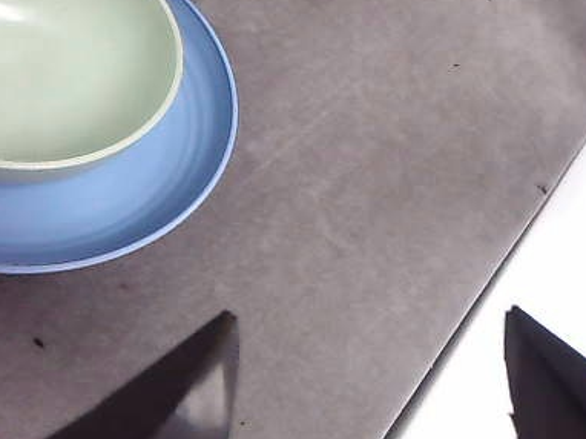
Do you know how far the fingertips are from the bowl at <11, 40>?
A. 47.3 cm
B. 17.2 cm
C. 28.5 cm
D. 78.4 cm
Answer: C.
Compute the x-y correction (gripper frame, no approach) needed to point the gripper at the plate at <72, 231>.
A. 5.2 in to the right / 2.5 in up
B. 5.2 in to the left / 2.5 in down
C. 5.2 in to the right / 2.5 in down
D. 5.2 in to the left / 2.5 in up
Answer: B.
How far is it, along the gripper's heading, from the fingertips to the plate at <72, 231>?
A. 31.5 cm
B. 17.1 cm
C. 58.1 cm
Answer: B.
